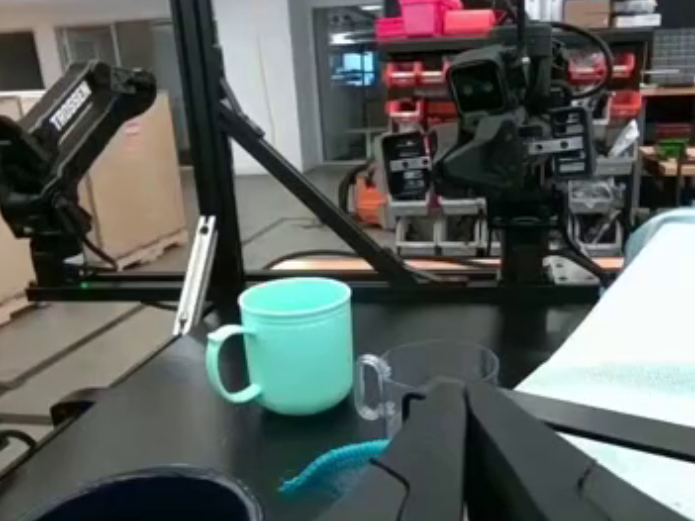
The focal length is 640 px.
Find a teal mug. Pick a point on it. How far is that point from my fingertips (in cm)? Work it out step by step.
Where the fingertips would meet: at (456, 406), depth ≈ 10.9 cm
Teal mug: at (317, 302), depth ≈ 51.0 cm
Forward = object depth - fingertip depth = 51.0 - 10.9 = 40.1 cm
Right of the fingertips ≈ -7.2 cm
Down from the fingertips ≈ -1.5 cm
Straight-line distance = sqrt(forward^2 + right^2 + down^2) = sqrt(40.1^2 + (-7.2)^2 + (-1.5)^2) = 40.8 cm
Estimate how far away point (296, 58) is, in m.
4.57
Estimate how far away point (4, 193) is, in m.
0.78
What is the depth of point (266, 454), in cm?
45.5
